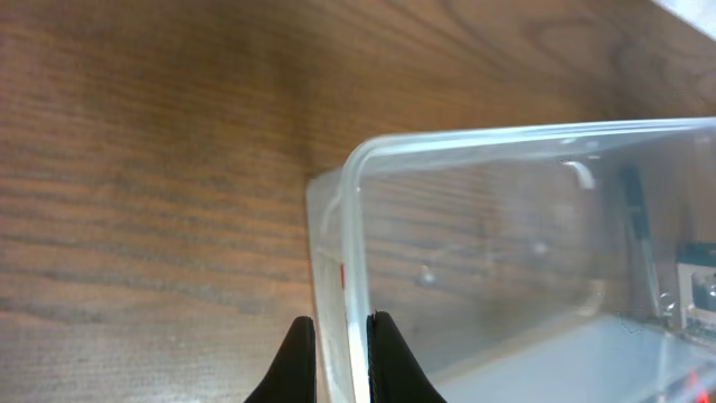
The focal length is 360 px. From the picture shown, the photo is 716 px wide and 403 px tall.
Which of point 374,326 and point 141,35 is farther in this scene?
point 141,35

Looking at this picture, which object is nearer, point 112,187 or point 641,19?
point 112,187

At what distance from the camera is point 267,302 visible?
8.74 inches

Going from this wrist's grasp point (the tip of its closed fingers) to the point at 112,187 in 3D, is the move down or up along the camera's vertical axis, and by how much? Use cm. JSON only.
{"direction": "up", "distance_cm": 4.1}

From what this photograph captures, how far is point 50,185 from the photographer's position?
0.572ft

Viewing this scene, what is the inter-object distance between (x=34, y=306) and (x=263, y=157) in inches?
5.24

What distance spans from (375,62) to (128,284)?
0.682 feet

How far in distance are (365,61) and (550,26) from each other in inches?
8.70

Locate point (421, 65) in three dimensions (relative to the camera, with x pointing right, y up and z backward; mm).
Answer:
(47, 105, -279)

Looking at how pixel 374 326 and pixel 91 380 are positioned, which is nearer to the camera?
pixel 374 326

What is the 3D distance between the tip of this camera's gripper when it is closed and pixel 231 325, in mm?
143

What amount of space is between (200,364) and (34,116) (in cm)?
15.1

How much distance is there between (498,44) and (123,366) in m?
0.358

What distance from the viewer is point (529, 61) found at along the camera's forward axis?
0.338 meters

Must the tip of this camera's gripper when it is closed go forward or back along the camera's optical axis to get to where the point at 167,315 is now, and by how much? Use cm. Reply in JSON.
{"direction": "forward", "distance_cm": 10.1}

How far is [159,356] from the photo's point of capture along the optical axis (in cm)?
19.4

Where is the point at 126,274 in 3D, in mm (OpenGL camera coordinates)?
(-122, -38, -188)

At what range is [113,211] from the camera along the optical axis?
0.186 m

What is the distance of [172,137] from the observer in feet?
0.654

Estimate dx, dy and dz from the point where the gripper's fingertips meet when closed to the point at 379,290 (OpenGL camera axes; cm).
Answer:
(1.4, -2.5, -14.6)

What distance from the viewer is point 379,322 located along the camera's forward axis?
0.084 meters

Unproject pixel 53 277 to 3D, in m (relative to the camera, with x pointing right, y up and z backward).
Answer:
(-0.149, -0.036, -0.174)

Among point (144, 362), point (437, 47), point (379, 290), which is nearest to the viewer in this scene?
point (144, 362)

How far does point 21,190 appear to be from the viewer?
0.555ft

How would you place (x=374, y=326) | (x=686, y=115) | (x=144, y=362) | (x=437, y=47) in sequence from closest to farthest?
(x=374, y=326) < (x=144, y=362) < (x=437, y=47) < (x=686, y=115)

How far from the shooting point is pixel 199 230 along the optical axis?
0.672 feet

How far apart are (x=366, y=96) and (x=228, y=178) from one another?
0.110 m
